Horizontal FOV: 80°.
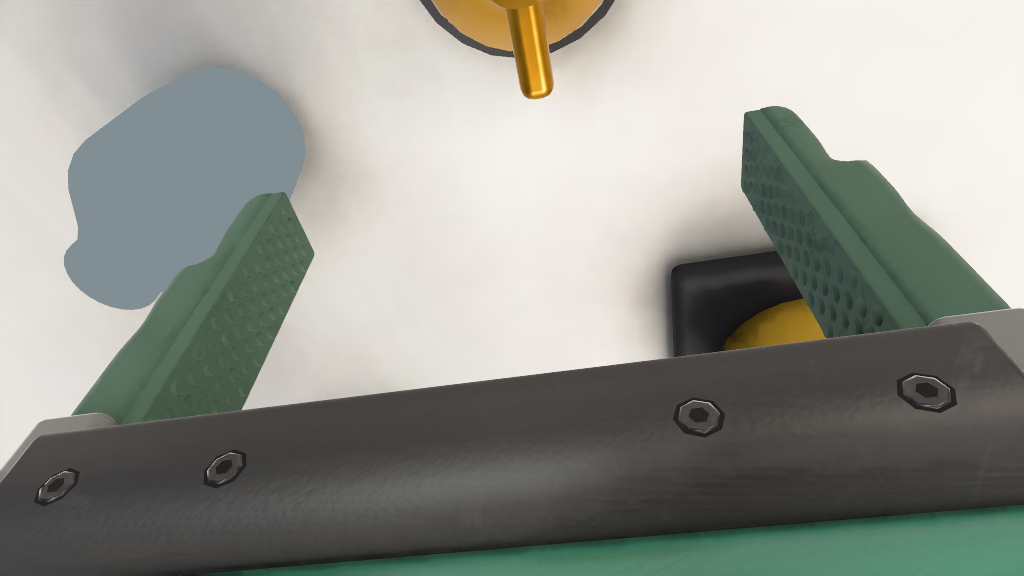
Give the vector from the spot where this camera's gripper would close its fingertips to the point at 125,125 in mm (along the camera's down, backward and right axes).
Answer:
(-14, 7, -91)

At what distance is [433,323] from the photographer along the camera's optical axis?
245mm

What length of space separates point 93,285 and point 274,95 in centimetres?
7.7

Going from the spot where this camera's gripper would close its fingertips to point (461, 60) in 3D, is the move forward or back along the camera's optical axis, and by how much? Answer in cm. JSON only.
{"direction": "forward", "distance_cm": 2.9}

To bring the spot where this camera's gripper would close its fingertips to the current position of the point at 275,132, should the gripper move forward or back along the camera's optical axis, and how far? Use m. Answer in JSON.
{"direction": "forward", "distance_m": 0.023}

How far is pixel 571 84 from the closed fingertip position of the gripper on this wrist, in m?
0.053

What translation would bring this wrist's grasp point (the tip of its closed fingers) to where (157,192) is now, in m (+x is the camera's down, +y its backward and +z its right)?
(0.003, 0.010, -0.082)

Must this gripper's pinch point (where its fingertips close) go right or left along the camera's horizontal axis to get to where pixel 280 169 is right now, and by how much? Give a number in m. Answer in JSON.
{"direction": "left", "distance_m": 0.065}

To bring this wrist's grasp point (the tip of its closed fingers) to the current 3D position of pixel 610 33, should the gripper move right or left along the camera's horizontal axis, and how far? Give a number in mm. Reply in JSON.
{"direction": "right", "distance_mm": 29}

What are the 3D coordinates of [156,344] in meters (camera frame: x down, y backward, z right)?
(0.010, -0.108, -0.064)

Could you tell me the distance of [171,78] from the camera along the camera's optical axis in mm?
185

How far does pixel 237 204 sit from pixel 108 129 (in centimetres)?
3.3

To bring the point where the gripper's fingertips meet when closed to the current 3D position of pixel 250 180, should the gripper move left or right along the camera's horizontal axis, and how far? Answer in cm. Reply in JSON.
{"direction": "left", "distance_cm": 6.7}

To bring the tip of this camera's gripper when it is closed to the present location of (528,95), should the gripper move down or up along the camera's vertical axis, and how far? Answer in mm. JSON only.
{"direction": "up", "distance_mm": 20}

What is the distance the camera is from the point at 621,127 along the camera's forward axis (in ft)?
0.629

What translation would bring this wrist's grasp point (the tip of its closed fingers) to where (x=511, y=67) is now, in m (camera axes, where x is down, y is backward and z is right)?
(-0.041, -0.030, 0.000)

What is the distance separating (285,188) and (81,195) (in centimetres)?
5.0

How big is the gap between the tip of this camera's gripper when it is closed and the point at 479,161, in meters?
0.053

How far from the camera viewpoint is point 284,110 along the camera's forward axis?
185mm

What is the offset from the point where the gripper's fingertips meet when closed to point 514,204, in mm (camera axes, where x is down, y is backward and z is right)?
(-4, -59, 1)
